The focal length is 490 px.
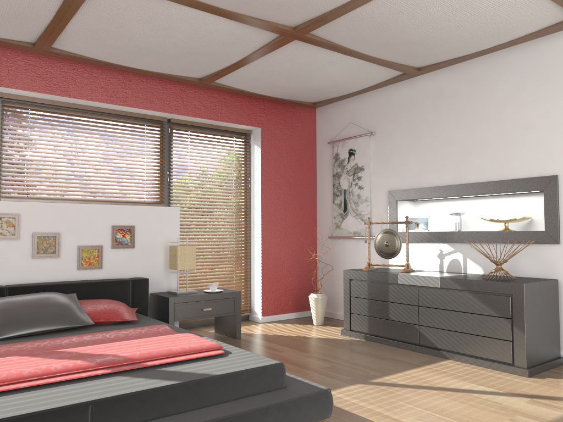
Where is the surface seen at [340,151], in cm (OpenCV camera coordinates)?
(66, -67, 544)

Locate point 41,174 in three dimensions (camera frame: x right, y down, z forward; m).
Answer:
(-2.06, -0.31, 4.19)

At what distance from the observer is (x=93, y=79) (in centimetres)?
425

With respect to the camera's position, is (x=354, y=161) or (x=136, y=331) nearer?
(x=136, y=331)

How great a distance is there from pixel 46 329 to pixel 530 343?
3149 millimetres

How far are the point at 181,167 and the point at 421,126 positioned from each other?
2.39m

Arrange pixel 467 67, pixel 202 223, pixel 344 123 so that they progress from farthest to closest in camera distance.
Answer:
pixel 344 123 → pixel 202 223 → pixel 467 67

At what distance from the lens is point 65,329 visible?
3.24 metres

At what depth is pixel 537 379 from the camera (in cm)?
312

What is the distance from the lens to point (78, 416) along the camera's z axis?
1.81m

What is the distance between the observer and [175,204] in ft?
16.2

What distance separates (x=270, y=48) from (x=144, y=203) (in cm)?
196

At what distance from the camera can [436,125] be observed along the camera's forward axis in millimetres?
4460

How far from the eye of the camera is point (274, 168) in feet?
17.7

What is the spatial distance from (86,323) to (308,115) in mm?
3503

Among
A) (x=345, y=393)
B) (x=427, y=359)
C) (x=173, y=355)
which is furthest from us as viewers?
(x=427, y=359)

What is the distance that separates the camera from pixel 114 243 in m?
4.19

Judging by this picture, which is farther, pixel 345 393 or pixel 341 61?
pixel 341 61

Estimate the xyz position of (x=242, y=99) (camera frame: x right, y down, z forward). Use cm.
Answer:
(-42, -119, 518)

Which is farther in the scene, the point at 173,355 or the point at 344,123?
the point at 344,123

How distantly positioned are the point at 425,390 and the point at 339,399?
0.55 metres

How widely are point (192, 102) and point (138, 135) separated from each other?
0.62 metres

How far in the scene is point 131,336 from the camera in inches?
113
